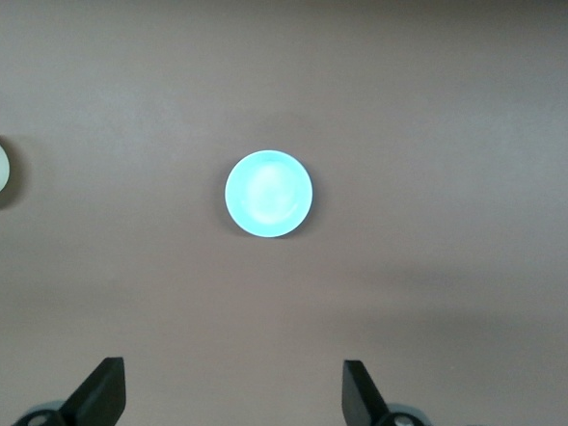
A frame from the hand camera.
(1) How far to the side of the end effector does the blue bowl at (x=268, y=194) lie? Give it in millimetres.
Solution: right: 24mm
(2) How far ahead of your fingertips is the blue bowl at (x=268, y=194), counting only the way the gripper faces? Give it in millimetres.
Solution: 400mm
